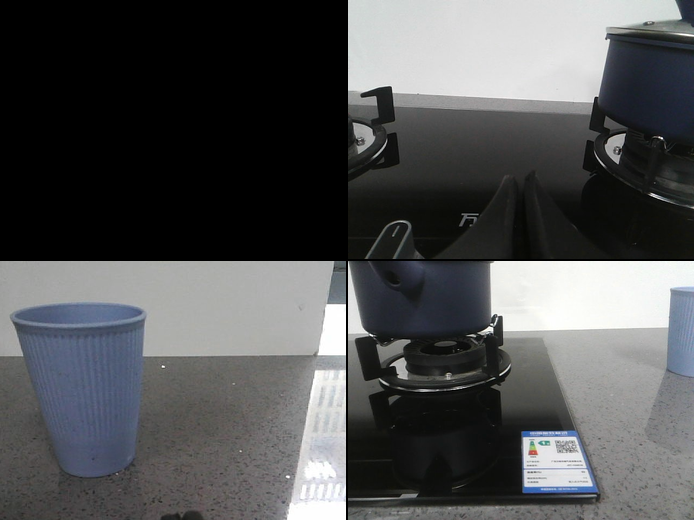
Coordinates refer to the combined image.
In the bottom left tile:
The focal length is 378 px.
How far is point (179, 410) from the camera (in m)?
0.379
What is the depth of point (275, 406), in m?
0.390
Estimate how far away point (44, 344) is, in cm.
21.3
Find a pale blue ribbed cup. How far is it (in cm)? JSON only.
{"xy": [83, 388], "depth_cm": 22.6}
